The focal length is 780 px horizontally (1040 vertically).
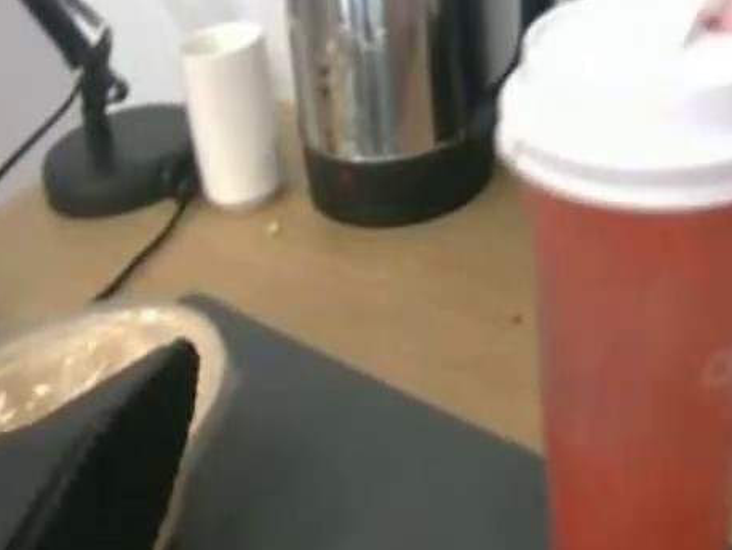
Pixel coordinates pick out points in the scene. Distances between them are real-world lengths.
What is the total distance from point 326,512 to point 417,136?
265mm

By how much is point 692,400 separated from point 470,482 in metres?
0.191

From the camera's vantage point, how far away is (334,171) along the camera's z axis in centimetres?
60.8

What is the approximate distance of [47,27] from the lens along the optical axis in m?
0.721

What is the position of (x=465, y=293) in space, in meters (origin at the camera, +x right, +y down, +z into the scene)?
(0.068, 0.010, 0.518)

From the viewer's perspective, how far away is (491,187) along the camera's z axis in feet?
2.072

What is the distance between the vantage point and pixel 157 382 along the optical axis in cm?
11.0

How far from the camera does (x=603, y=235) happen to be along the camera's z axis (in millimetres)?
188

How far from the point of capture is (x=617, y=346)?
7.89 inches

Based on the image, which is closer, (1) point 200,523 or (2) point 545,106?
(2) point 545,106

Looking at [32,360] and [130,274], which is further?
[130,274]

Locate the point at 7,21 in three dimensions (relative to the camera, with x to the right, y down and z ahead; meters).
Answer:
(-0.445, -0.235, 1.059)

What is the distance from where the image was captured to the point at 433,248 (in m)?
0.570

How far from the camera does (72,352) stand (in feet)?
1.338

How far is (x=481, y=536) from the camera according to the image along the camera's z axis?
356 mm

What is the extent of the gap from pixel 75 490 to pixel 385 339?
40.6cm

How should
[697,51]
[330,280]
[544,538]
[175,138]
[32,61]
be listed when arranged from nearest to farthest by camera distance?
[697,51]
[544,538]
[330,280]
[175,138]
[32,61]

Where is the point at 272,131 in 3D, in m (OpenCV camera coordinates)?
(-0.072, -0.085, 0.648)

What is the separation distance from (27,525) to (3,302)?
57.6 cm

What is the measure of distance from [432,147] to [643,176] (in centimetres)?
41.5

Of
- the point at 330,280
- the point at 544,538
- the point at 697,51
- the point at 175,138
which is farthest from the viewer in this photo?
the point at 175,138

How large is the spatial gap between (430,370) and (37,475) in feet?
1.251

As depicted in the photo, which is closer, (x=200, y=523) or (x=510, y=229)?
(x=200, y=523)
